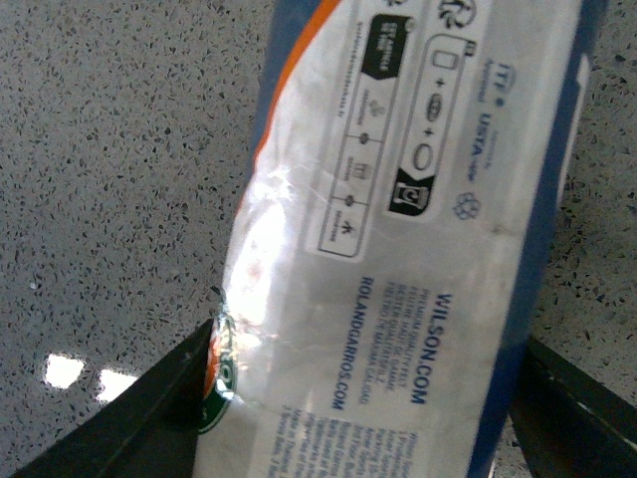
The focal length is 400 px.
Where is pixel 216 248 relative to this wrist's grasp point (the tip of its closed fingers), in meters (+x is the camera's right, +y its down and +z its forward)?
(-0.047, -0.021, 0.050)

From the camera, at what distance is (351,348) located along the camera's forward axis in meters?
0.067

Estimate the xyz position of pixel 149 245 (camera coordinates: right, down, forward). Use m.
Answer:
(-0.067, 0.001, 0.157)

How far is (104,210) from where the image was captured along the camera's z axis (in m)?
0.162

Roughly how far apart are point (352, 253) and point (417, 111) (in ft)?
0.084

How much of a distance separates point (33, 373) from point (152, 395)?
0.471 feet

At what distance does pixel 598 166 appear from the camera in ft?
0.395

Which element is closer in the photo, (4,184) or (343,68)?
(343,68)

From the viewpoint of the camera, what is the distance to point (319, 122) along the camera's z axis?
68 millimetres

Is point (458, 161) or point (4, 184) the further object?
point (4, 184)

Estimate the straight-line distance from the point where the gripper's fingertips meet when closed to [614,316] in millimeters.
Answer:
85

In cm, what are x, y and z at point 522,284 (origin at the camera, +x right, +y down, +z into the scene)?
(3.6, 0.7, 7.0)

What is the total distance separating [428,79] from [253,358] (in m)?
0.056

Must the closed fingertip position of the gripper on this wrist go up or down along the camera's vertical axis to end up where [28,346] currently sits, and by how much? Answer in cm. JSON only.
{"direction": "down", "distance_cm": 2.2}

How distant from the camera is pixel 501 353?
0.071m

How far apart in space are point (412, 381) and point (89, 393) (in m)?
0.155

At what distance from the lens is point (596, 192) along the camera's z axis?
0.121 m

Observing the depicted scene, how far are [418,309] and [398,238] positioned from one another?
0.012 m

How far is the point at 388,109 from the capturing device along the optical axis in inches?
2.55

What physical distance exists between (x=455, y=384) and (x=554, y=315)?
7.6 cm

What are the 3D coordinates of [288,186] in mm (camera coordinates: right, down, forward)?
(-5, -10, 70)

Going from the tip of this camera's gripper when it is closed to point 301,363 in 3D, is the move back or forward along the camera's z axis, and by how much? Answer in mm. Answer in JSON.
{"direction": "back", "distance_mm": 32}

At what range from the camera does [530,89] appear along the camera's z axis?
6.5cm

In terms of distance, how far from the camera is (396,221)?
6.6 centimetres
